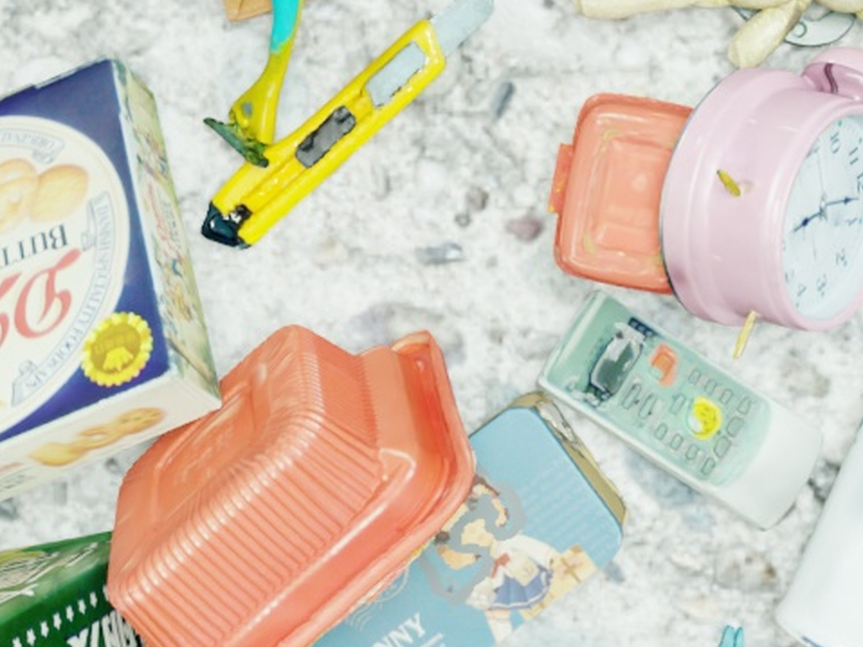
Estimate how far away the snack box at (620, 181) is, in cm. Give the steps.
Opposite edges: (626, 95), (606, 284)
True span ≈ 8.8 cm
Span in pixels = √((626 − 606)² + (284 − 95)²) = 190 px
Focal length ≈ 1650 px
Distance = focal length × true span / span in pixels = 1650 × 8.8 / 190 = 76.4 cm
